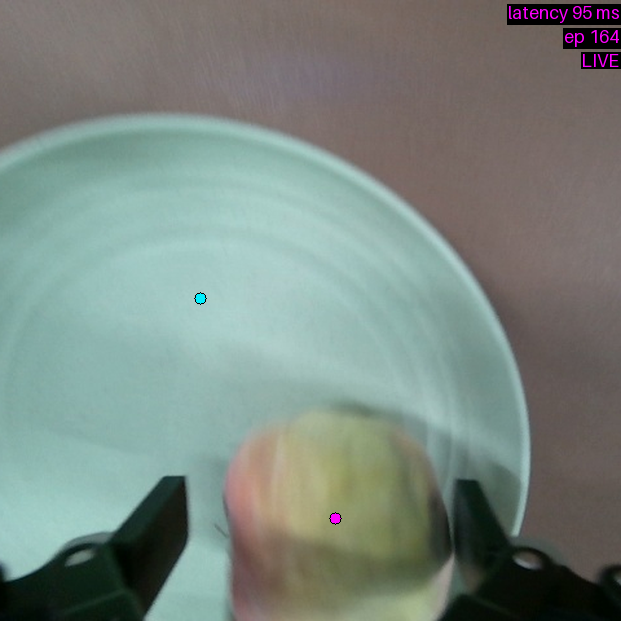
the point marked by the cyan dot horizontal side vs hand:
left
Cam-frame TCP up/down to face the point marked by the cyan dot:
up
